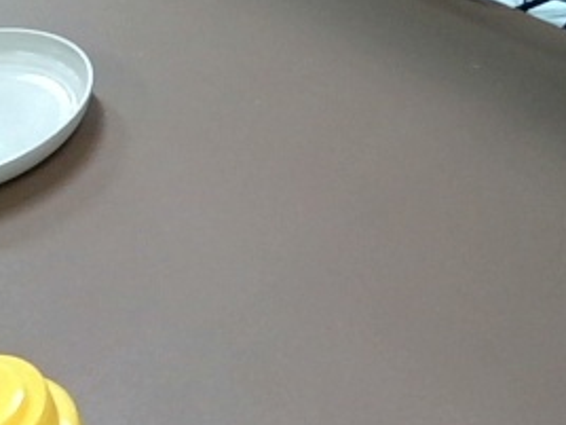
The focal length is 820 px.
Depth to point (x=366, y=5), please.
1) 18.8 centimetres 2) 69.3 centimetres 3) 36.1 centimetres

2) 69.3 centimetres

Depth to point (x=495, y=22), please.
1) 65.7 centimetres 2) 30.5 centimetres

1) 65.7 centimetres

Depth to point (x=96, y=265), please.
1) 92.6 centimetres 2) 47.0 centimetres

2) 47.0 centimetres

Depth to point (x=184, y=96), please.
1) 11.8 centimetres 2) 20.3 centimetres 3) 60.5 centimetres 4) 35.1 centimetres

3) 60.5 centimetres

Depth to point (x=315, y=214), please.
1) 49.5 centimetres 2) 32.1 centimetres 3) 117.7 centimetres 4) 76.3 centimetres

1) 49.5 centimetres

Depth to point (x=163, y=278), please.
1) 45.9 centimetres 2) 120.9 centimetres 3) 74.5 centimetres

1) 45.9 centimetres

